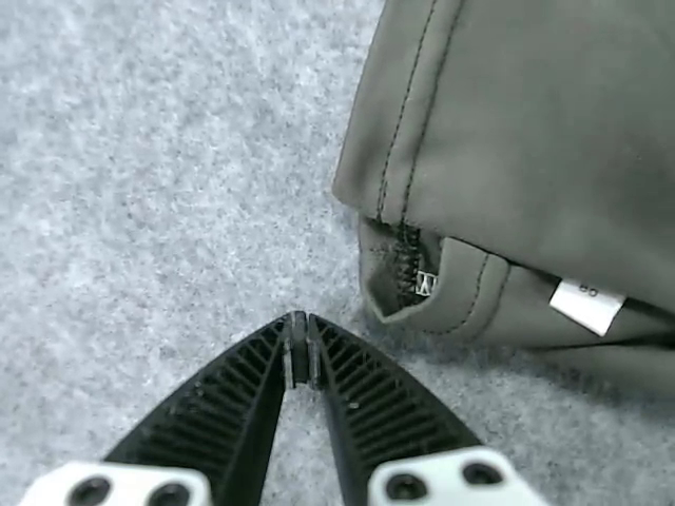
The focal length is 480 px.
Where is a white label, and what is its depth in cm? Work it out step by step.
Position in the image: (587, 304)
Opposite edges: (559, 285), (614, 317)
Apparent size = √((614 - 559)² + (317 - 285)²) = 64 px
Physical size ≈ 1.5 cm
Depth = focal length × physical size / apparent size = 480 × 1.5 / 64 = 11.2 cm
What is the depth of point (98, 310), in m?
0.14
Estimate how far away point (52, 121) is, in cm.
13.2
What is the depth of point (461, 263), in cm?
11.6
